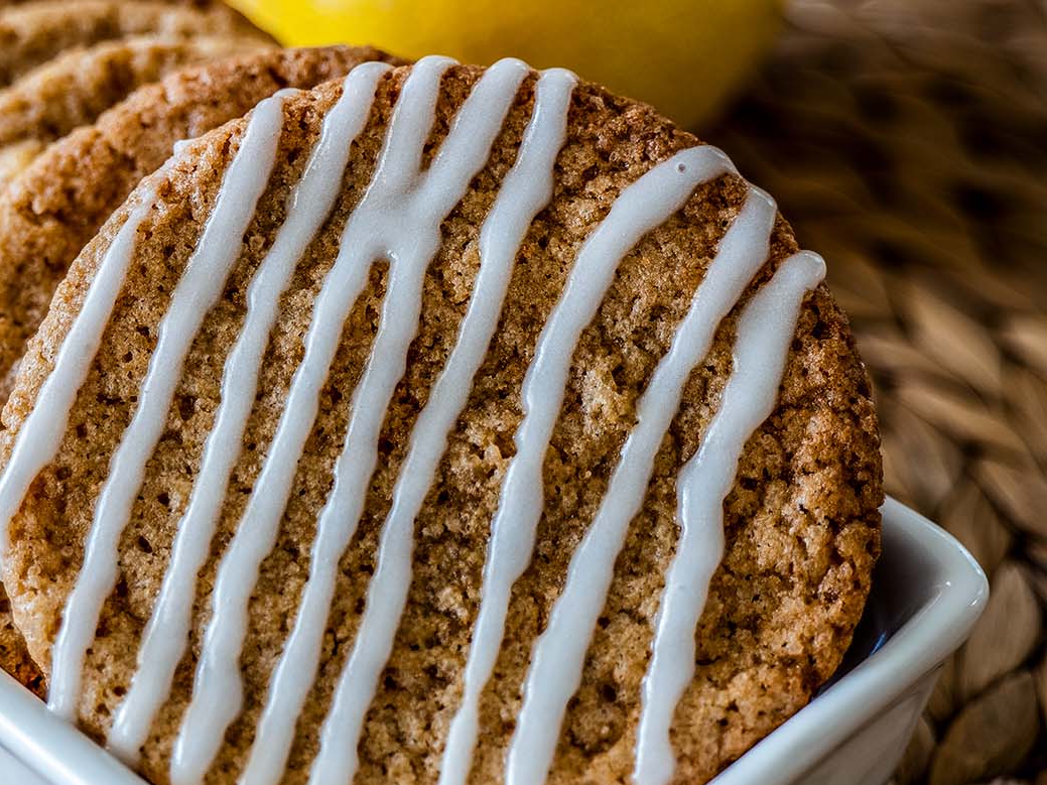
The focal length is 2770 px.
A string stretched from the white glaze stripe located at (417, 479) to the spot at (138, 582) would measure one inch.
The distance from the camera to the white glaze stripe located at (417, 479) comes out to eleven inches.
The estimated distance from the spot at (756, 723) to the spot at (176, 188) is three inches.
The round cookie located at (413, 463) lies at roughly eleven inches from the camera.
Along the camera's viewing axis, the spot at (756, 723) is ten inches out.
